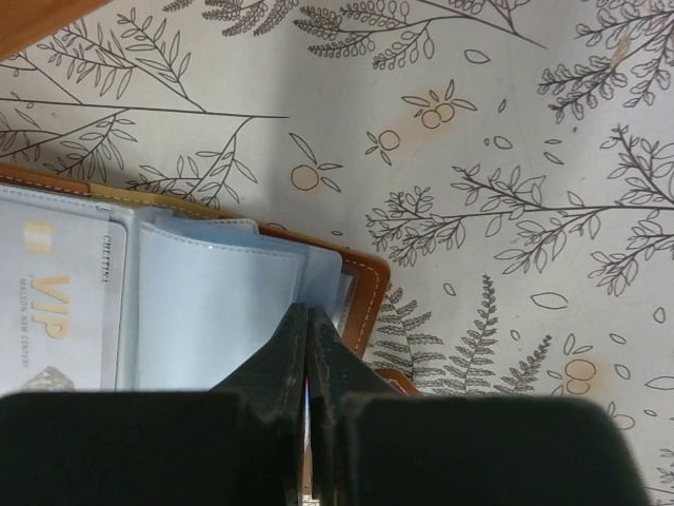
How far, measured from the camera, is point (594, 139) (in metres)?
0.124

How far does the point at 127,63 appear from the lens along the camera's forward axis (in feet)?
0.445

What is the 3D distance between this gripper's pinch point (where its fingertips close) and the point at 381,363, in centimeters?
3.3

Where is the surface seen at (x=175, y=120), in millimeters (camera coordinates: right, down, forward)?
(-51, -41, 140)

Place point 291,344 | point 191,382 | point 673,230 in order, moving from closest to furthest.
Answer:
point 291,344, point 673,230, point 191,382

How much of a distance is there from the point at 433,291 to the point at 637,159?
0.213ft

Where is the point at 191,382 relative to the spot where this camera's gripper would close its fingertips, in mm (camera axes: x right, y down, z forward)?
(-41, 24, 4)

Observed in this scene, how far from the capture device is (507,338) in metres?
0.148

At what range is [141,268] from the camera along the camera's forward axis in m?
0.144

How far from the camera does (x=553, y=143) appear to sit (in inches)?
4.94

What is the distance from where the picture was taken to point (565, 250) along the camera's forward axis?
135 millimetres

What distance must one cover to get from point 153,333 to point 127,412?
127 mm

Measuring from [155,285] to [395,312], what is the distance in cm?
7.8

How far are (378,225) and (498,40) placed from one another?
58 millimetres

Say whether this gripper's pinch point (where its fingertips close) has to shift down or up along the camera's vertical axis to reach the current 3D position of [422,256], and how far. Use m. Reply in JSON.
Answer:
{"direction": "up", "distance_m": 0.019}

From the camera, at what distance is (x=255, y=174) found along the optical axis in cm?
14.2

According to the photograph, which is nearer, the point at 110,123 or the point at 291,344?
the point at 291,344

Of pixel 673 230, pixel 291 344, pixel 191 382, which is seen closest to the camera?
pixel 291 344

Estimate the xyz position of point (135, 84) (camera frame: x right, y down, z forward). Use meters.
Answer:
(-0.063, -0.052, 0.138)

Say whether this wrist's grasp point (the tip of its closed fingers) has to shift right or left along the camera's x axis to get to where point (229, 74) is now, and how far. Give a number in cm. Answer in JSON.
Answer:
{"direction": "left", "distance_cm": 2.2}

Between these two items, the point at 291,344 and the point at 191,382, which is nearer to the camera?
the point at 291,344

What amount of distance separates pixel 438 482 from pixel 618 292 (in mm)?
131

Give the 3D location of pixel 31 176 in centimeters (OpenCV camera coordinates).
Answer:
(-9.7, -2.4, 13.8)

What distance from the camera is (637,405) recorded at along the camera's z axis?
149 millimetres

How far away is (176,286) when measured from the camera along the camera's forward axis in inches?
5.55

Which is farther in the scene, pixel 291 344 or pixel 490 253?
pixel 490 253

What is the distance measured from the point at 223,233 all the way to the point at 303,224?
0.025 metres
